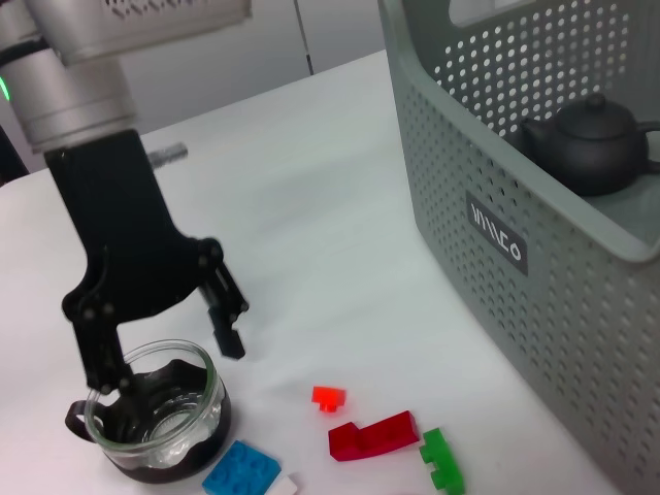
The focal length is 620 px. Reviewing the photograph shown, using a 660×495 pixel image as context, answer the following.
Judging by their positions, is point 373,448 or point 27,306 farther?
point 27,306

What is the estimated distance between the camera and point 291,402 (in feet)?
1.272

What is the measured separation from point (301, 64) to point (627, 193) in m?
0.479

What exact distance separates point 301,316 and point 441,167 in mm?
152

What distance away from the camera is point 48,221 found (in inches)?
23.60

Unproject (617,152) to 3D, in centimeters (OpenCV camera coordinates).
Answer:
(19.8, -6.9, 44.4)

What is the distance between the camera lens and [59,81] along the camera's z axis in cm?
27.7

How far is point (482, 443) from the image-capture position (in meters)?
0.343

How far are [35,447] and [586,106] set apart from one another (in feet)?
1.439

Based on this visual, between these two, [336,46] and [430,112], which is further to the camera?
[336,46]

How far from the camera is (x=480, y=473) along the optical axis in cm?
33.1

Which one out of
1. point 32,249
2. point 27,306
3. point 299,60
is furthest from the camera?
point 299,60

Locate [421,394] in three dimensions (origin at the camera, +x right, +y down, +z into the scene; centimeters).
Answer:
(5.1, 8.6, 37.3)

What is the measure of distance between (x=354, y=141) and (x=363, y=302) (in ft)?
0.695

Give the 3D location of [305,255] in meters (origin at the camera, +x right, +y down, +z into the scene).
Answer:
(-0.024, 0.004, 0.487)

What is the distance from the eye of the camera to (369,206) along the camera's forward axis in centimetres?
51.6

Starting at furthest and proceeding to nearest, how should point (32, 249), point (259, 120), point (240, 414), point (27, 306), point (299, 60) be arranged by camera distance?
1. point (299, 60)
2. point (259, 120)
3. point (32, 249)
4. point (27, 306)
5. point (240, 414)

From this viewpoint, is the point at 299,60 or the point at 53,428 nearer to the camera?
the point at 53,428

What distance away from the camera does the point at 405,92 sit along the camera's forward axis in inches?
14.67

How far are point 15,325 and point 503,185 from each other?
15.71 inches

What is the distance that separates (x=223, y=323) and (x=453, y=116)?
177 millimetres

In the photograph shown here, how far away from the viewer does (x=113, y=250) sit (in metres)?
0.298

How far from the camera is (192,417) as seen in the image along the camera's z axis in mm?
338
